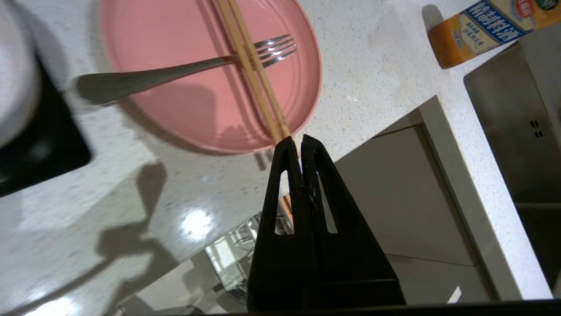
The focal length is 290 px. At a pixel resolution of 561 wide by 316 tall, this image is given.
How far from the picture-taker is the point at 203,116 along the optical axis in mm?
231

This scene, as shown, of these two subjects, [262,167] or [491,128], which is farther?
[491,128]

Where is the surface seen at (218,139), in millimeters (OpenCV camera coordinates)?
(-48, -18, 231)

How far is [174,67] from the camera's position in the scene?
22.4 centimetres

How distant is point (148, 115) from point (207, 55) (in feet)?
0.246

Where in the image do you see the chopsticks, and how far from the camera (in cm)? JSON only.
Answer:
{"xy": [250, 66], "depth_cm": 25.2}

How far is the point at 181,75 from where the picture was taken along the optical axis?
0.745 ft

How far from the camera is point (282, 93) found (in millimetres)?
272

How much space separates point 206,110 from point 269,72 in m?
0.075

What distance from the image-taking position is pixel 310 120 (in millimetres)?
300

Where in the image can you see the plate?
(175, 109)

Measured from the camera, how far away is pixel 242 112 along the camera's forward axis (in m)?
0.249

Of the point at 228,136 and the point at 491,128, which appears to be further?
the point at 491,128

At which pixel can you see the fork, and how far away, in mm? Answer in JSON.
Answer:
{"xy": [144, 79], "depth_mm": 210}

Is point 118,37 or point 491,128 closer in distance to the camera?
point 118,37

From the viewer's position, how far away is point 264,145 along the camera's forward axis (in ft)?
0.811

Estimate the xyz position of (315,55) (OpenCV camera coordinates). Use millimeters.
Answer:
(36, -105, 280)

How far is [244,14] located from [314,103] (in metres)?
0.104

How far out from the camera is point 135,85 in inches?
8.09

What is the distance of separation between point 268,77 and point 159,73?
3.81 inches
